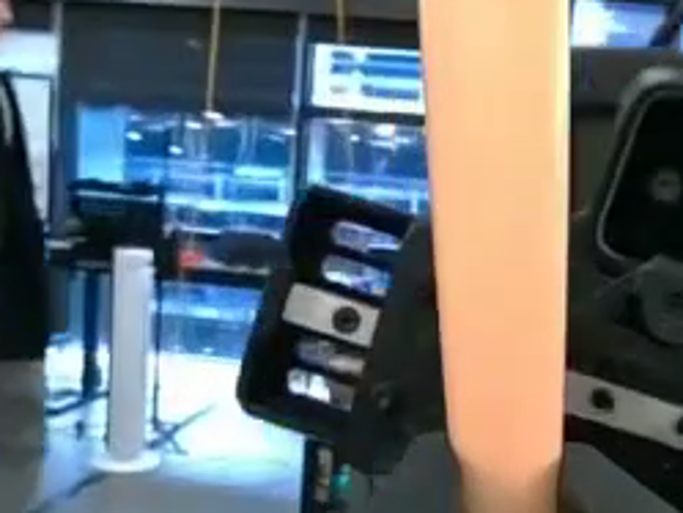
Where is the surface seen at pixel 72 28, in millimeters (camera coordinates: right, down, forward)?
(-1361, -1154, 4801)

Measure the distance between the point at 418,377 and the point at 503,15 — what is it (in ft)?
0.40

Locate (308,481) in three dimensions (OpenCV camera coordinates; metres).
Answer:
(-0.091, 0.652, 2.543)

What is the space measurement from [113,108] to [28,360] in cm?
294.5

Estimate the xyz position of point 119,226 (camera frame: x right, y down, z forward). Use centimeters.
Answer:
(-91.8, -11.7, 384.3)

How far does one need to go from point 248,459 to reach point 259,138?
175.9cm

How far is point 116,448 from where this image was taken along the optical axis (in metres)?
3.48

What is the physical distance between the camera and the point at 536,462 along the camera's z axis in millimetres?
90

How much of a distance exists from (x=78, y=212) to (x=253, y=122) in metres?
1.14

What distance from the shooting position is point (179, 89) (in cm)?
472.5

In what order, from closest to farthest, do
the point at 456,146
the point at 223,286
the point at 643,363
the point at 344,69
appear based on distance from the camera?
the point at 456,146 < the point at 643,363 < the point at 223,286 < the point at 344,69

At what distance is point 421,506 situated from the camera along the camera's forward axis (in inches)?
3.28

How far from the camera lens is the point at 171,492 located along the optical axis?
125.62 inches

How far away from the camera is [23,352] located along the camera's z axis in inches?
79.61

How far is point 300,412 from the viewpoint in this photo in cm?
21.1

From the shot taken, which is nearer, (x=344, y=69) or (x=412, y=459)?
(x=412, y=459)

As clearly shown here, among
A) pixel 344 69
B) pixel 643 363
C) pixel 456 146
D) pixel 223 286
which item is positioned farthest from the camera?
pixel 344 69

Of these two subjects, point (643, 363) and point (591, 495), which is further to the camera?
point (643, 363)

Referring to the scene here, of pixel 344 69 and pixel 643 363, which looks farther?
pixel 344 69

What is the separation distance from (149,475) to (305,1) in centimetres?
251.3

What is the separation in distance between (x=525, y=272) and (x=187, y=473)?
11.401 feet

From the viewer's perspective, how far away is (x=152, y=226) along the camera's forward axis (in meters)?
3.82

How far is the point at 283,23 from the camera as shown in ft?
15.26
